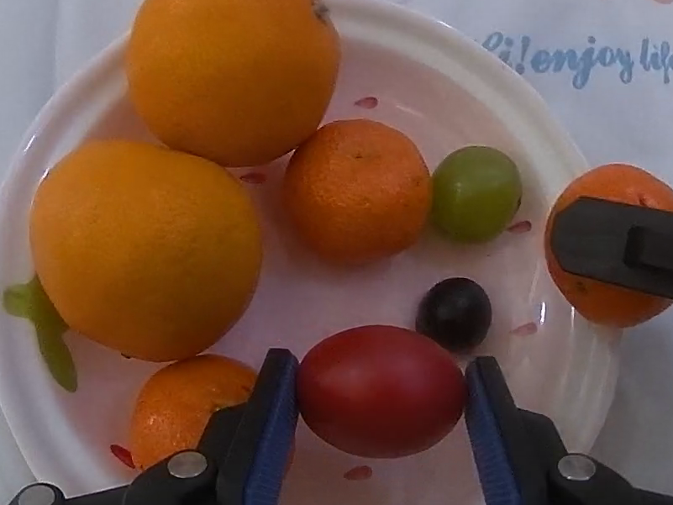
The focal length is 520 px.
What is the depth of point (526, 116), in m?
0.176
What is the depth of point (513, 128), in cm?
17.8
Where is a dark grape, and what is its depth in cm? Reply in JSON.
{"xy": [453, 314], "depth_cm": 15.5}
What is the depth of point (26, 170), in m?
0.127
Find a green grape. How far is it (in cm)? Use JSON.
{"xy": [474, 202], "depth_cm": 16.0}
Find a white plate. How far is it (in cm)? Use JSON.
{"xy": [553, 134], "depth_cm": 17.4}
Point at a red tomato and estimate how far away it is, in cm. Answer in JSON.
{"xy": [381, 402], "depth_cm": 10.7}
